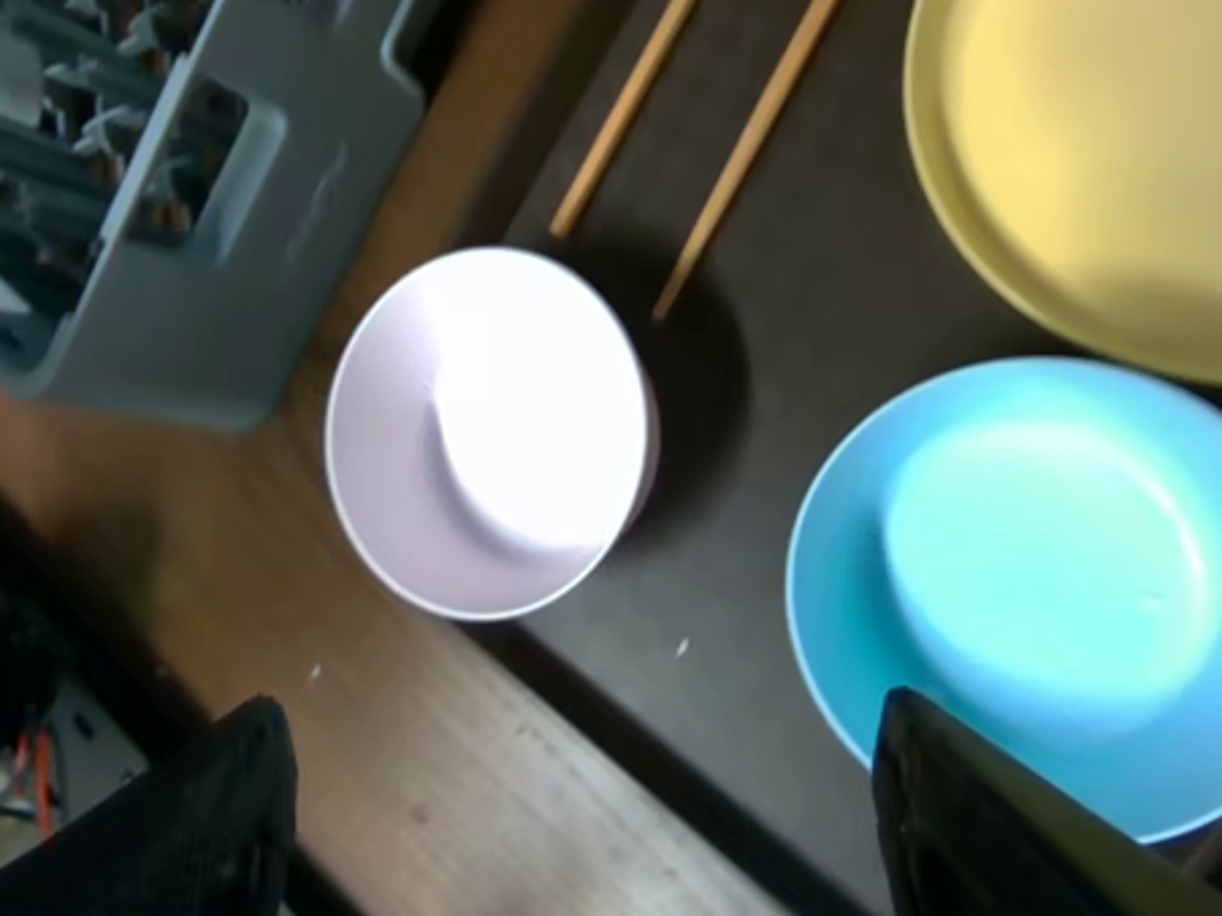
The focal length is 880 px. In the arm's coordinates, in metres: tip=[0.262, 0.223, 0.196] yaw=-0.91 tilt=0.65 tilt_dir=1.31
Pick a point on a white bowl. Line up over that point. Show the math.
White bowl: pixel (486, 402)
Spot straight below the gripper: (815, 618)
Gap right in the picture ≈ -0.125 m
Gap up in the picture ≈ 0.069 m
Picture right, in the arm's axes = (cos(yaw), sin(yaw)) = (cos(-0.91), sin(-0.91)) = (0.614, -0.790)
Picture up, in the arm's axes = (-sin(yaw), cos(yaw)) = (0.790, 0.614)
Move = gap right × picture right + gap up × picture up = -0.125 × (0.614, -0.790) + 0.069 × (0.790, 0.614) = (-0.022, 0.141) m
Target = tip + move = (0.262, 0.223) + (-0.022, 0.141) = (0.240, 0.364) m
Length of the move = √((-0.022)² + 0.141²) = 0.143 m
Lined up before moving (within 0.02 m)? 0.143 ≥ 0.02, so no
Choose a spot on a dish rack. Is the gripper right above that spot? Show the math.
Dish rack: pixel (120, 245)
Spot straight below the gripper: (815, 618)
Gap right in the picture ≈ -0.212 m
Gap up in the picture ≈ 0.115 m
Picture right, in the arm's axes = (cos(yaw), sin(yaw)) = (cos(-0.91), sin(-0.91)) = (0.614, -0.790)
Picture up, in the arm's axes = (-sin(yaw), cos(yaw)) = (0.790, 0.614)
Move = gap right × picture right + gap up × picture up = -0.212 × (0.614, -0.790) + 0.115 × (0.790, 0.614) = (-0.039, 0.238) m
Target = tip + move = (0.262, 0.223) + (-0.039, 0.238) = (0.223, 0.461) m
Length of the move = √((-0.039)² + 0.238²) = 0.241 m
Lined up (within 0.02 m)? 0.241 ≥ 0.02, so no
